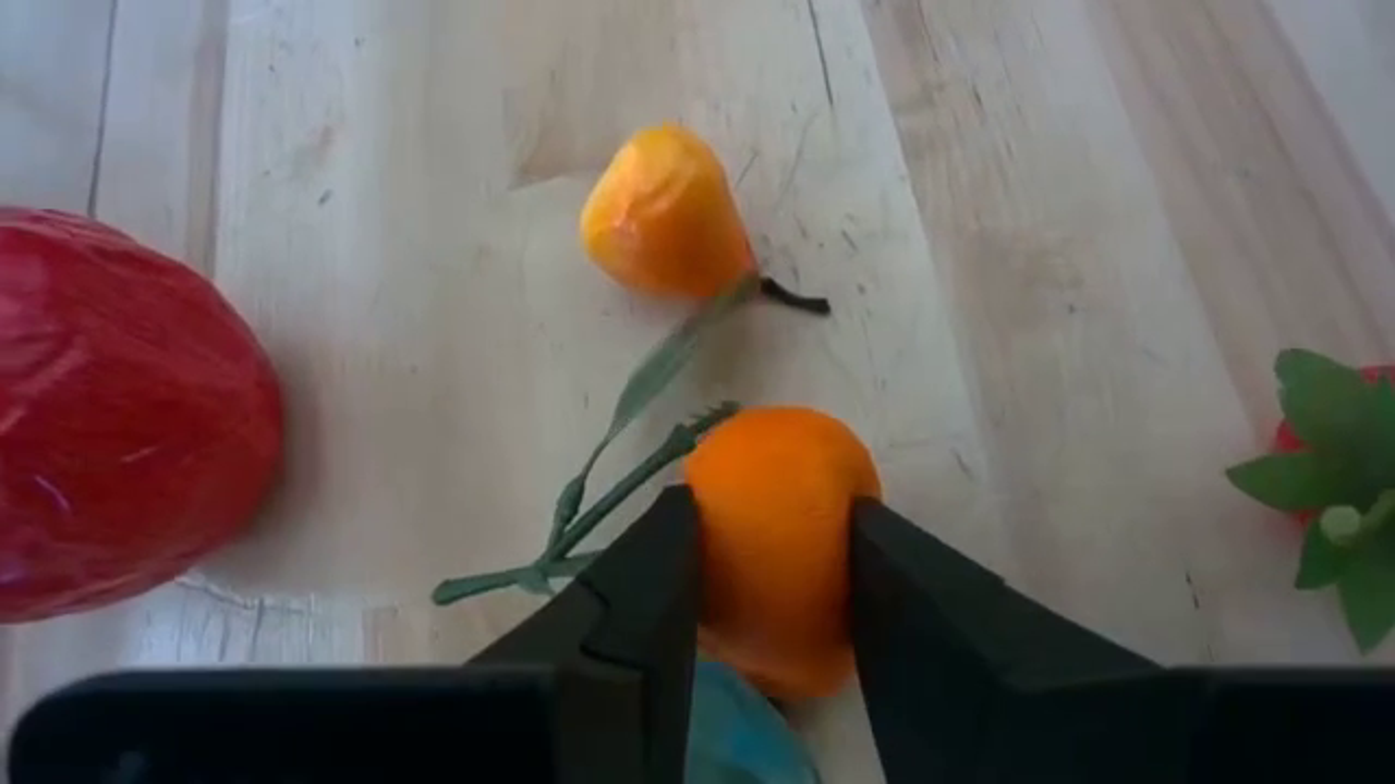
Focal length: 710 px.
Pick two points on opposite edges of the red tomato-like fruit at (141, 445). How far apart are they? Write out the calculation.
True size ≈ 6.7 cm
Endpoints: (141, 247), (141, 591)
Size in the image = 591 − 247 = 344 px
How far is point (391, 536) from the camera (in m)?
0.15
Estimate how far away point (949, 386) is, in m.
0.14
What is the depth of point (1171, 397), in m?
0.13
